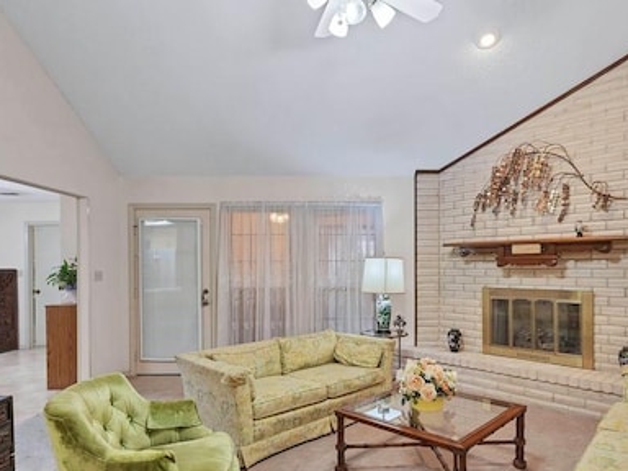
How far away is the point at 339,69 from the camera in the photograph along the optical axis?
3848mm

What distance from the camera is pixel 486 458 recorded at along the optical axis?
2787mm

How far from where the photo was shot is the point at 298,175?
17.3 feet

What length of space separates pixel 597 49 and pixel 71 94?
176 inches

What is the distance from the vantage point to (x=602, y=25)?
3.37 metres

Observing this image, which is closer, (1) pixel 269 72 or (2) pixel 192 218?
(1) pixel 269 72

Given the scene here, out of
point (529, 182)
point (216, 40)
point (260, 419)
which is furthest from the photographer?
point (529, 182)

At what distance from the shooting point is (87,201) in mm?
4710

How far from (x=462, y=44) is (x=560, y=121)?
1.34 m

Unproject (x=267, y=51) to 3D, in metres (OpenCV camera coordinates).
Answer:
(-0.35, -1.44, 3.70)

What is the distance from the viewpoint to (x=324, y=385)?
3.39m

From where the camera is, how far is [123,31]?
3607 millimetres

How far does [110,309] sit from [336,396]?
9.43ft

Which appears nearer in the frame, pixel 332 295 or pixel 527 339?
pixel 527 339

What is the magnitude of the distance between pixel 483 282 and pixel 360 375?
71.6 inches

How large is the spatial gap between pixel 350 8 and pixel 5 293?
6795 millimetres

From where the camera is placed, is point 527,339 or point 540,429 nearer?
point 540,429

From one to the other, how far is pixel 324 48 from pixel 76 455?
3135 millimetres

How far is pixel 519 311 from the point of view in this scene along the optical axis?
4.35 m

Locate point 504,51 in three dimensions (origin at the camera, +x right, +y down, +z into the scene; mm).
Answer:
(1531, -1461, 3599)

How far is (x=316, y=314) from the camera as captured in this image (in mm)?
5183

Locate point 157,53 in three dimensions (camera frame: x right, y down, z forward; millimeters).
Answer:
(-1218, -1435, 3787)

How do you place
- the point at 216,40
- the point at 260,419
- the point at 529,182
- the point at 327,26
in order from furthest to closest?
the point at 529,182 → the point at 216,40 → the point at 260,419 → the point at 327,26
